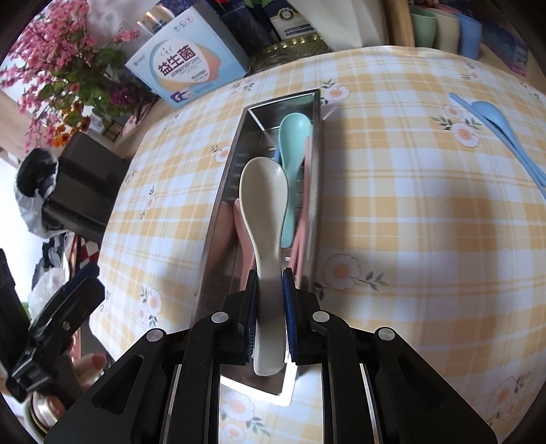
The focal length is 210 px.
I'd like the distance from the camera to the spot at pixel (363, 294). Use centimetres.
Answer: about 14.6 cm
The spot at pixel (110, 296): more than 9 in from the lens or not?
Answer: yes
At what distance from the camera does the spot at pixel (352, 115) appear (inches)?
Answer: about 8.2 in
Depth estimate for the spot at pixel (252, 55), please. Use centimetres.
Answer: about 43.4 cm
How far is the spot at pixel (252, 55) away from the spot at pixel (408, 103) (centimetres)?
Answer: about 46.1 cm
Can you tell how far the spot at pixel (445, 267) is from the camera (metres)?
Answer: about 0.121 m
